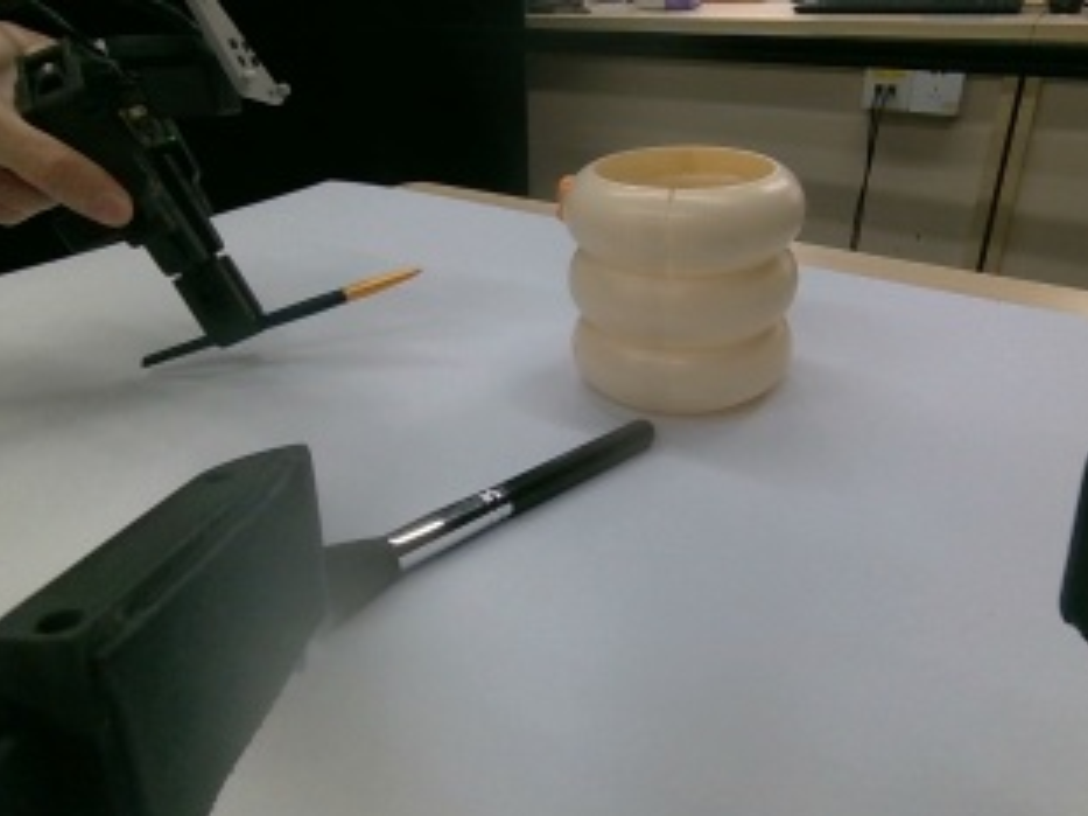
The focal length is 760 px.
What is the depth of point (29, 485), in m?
0.305
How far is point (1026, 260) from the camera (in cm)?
142.9
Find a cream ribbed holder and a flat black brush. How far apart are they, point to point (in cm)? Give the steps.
Cream ribbed holder: pixel (687, 278), depth ~ 30.0 cm
Flat black brush: pixel (495, 502), depth ~ 27.2 cm
Difference across the image ~ 11.1 cm
Depth difference = 30.0 - 27.2 = 2.8 cm
Distance = sqrt(difference across the image**2 + depth difference**2) = sqrt(11.1**2 + 2.8**2) = 11.4 cm
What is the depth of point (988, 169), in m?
1.388
